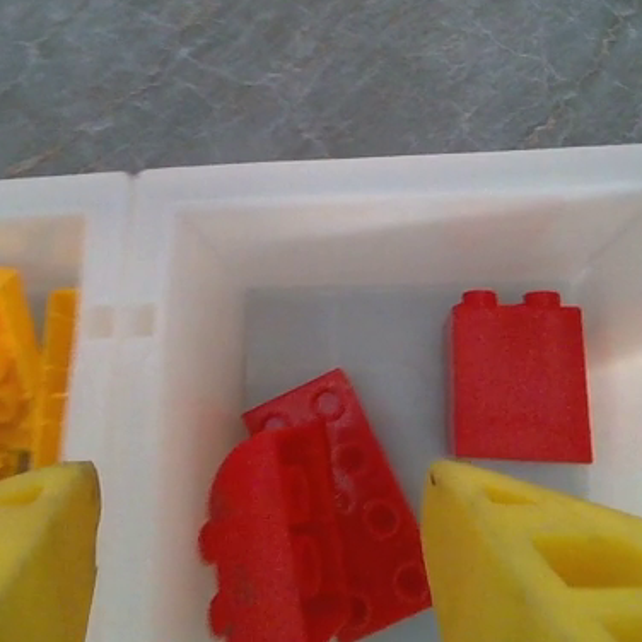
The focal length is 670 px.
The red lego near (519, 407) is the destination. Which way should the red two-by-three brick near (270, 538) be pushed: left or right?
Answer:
Right
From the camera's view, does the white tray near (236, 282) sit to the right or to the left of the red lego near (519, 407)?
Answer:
Left
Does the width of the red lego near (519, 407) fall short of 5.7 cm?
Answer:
Yes
